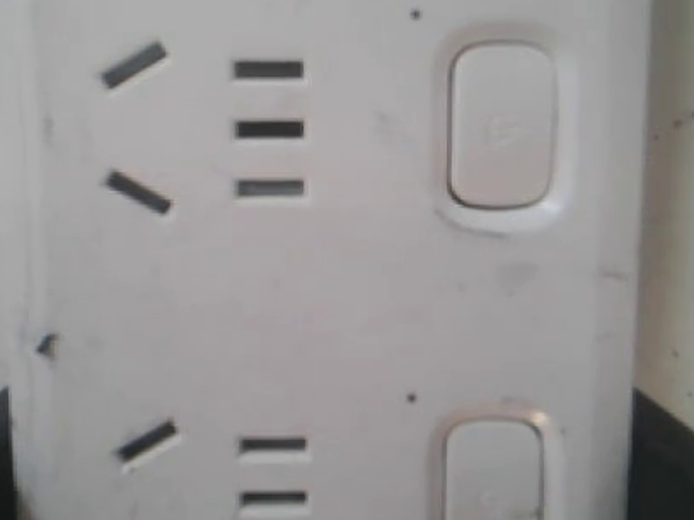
closest to lens, the spot at pixel 572,123 or the spot at pixel 2,309: the spot at pixel 572,123
camera range to the spot at pixel 352,72: 83 millimetres
the spot at pixel 524,256 z distance from camera: 87 millimetres
camera depth of the spot at pixel 307,418: 86 millimetres
